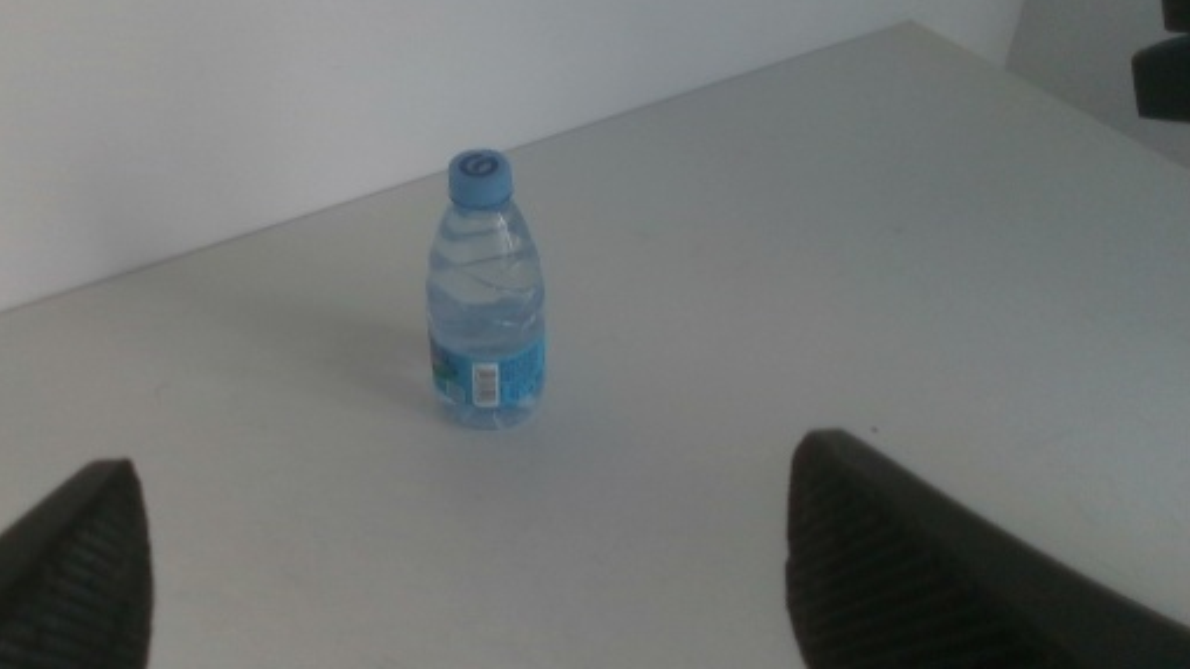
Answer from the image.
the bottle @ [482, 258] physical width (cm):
6
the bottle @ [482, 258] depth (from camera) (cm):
53
